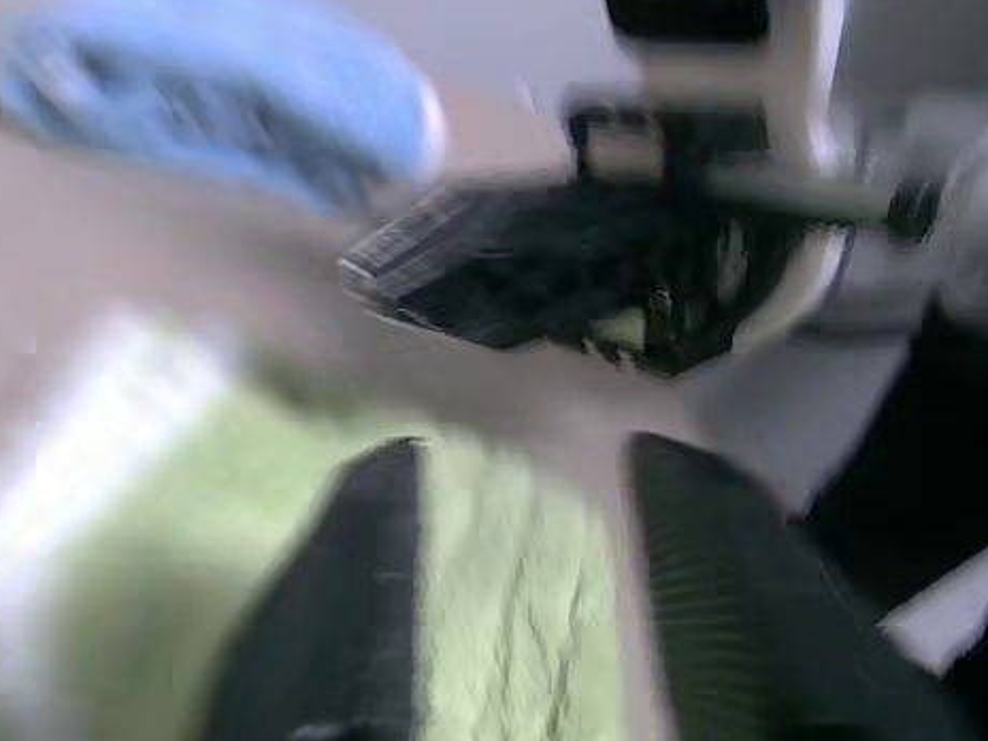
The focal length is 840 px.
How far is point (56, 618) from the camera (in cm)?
14.7
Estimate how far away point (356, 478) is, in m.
0.088
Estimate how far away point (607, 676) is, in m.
0.191
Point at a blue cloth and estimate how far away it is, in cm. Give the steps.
Location: (177, 58)
Endpoints: (12, 20), (438, 123)
Size in the image = √((438 − 12)² + (123 − 20)²) = 438 px
Real size ≈ 16.9 cm
Distance = focal length × real size / size in the image = 840 × 16.9 / 438 = 32.4 cm
